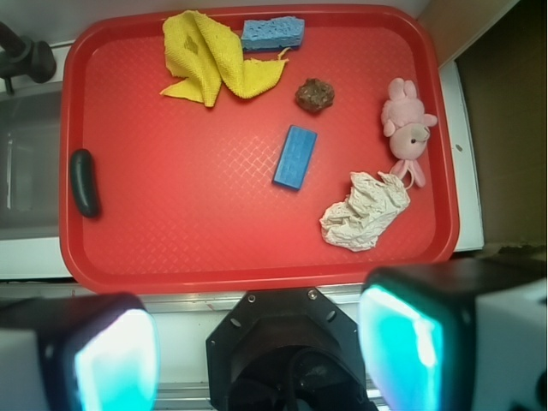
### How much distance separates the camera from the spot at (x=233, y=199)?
That's 29.3 cm.

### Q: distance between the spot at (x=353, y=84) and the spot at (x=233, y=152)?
approx 14.9 cm

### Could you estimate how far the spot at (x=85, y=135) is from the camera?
30.0 cm.

